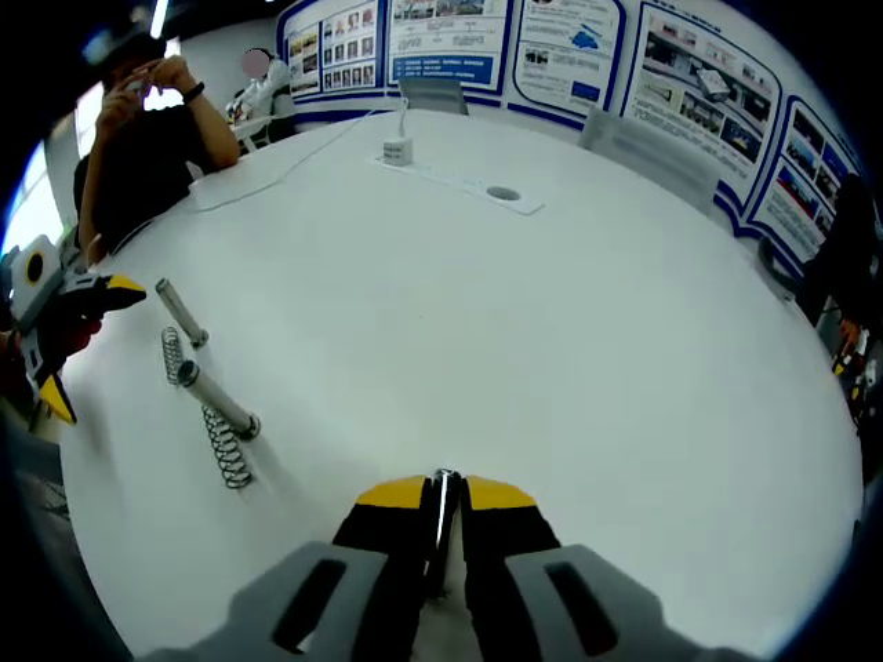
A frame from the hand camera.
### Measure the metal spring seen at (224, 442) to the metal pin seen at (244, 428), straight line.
They're about 0.8 inches apart.

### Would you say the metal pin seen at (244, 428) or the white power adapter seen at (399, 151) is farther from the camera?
The white power adapter sits farther back.

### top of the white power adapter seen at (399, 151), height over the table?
Its top is 1.6 inches up.

